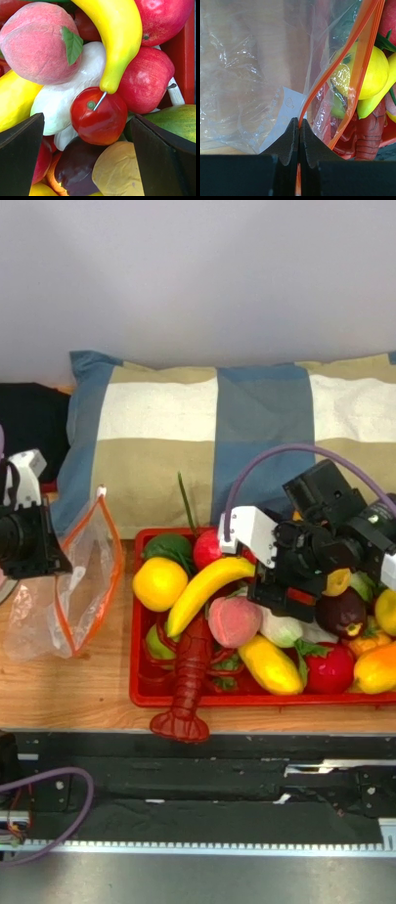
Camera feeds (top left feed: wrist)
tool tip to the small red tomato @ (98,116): 1.1 cm.
